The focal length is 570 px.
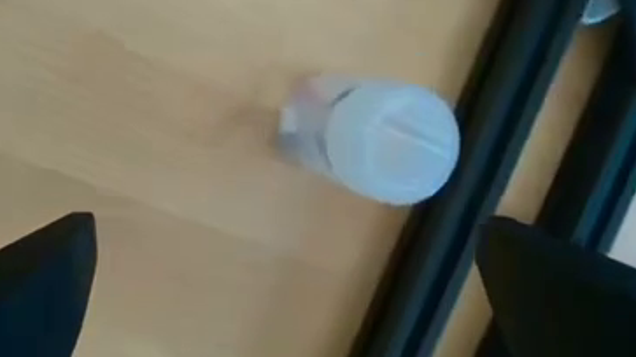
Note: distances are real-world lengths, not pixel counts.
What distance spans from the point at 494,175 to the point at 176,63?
11.9cm

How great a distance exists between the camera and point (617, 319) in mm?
82

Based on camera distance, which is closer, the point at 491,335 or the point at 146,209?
the point at 146,209

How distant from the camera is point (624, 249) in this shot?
256 millimetres

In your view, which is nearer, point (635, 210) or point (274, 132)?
point (274, 132)

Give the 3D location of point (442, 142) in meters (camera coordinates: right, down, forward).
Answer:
(0.032, -0.010, 0.156)

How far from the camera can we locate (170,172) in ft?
0.628

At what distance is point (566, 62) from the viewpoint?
227mm

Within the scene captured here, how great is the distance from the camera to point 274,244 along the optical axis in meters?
0.210

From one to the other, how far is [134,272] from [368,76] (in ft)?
0.361

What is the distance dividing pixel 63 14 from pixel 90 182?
56mm

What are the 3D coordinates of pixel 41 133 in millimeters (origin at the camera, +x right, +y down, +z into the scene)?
(-90, -14, 173)

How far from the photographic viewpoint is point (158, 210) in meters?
0.193

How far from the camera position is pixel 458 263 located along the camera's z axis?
0.215 metres

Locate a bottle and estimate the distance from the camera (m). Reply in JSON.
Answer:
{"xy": [388, 142], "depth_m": 0.152}

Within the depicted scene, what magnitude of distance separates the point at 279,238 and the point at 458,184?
6.6 centimetres

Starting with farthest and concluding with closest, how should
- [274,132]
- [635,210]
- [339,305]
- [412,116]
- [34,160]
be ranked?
[635,210], [339,305], [274,132], [34,160], [412,116]

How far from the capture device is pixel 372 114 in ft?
0.495
